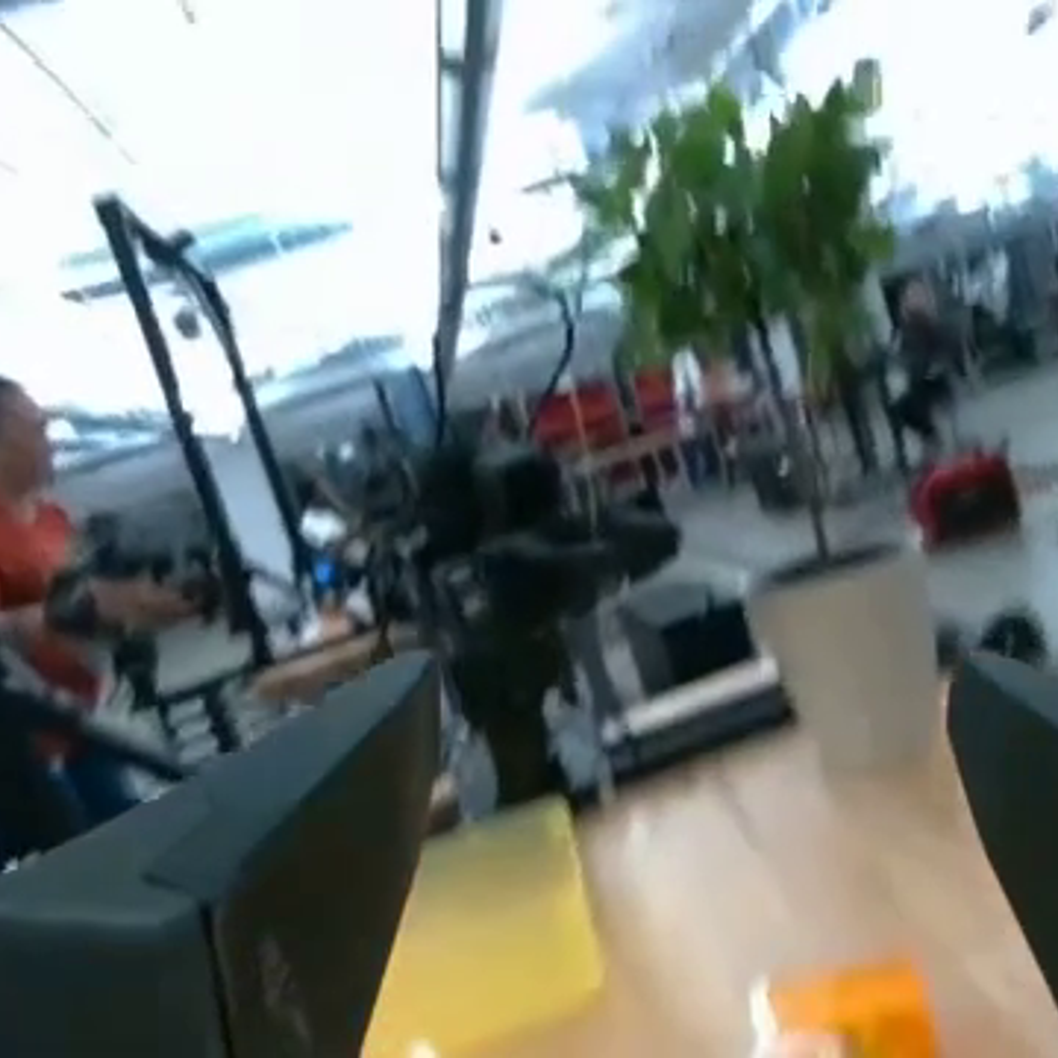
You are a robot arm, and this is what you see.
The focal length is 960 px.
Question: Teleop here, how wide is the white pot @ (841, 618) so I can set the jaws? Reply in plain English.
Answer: For the white pot @ (841, 618), the width is 10.7 centimeters.

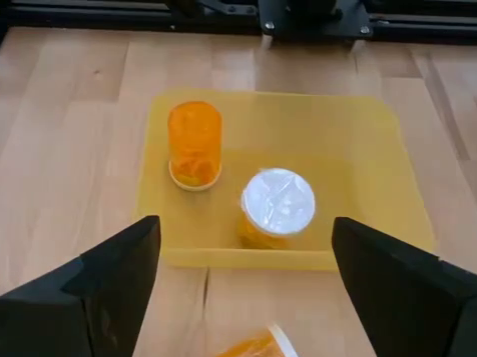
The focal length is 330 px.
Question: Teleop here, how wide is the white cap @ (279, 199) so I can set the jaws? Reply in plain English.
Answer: For the white cap @ (279, 199), the width is 4.5 centimeters.

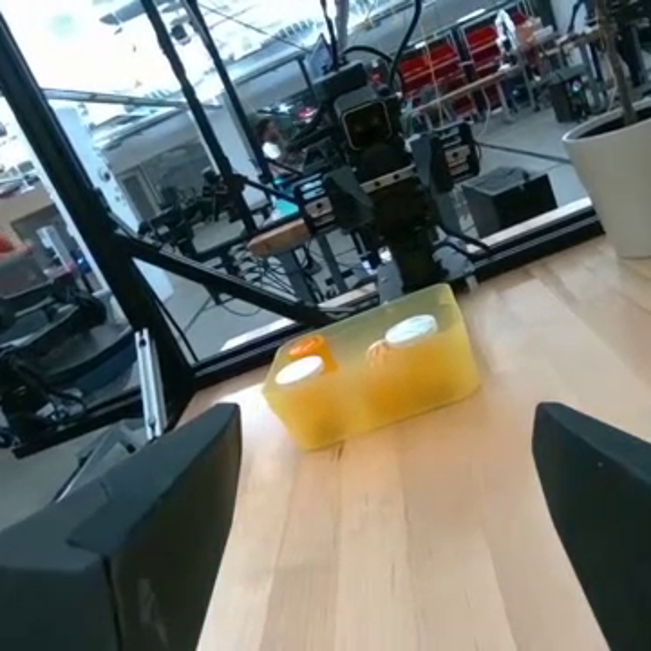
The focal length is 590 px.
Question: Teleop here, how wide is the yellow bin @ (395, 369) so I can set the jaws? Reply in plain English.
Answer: For the yellow bin @ (395, 369), the width is 17.8 centimeters.

